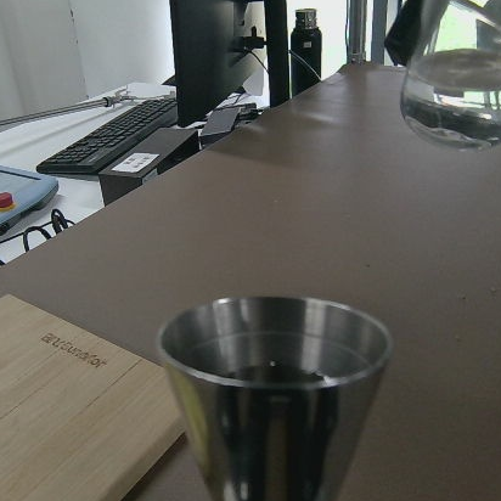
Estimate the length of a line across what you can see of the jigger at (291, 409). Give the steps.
True size ≈ 3.4 cm
Endpoints: (181, 409), (367, 409)
Apparent size = 367 − 181 = 186 px
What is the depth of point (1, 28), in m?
2.32
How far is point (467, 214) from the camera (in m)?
0.64
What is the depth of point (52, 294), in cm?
55.7
